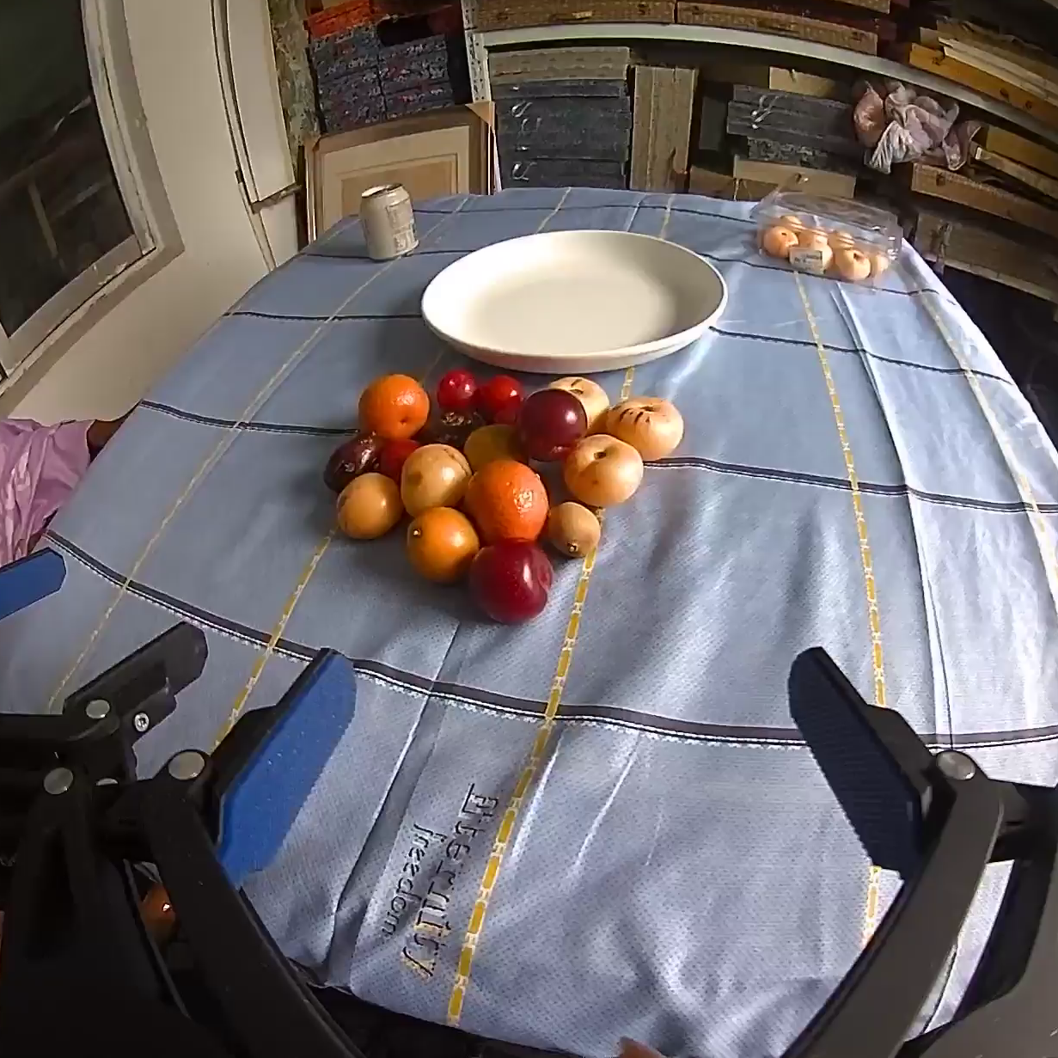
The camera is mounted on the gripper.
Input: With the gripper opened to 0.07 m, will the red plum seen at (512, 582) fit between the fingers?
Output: yes
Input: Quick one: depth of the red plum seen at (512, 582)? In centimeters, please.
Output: 23.7 cm
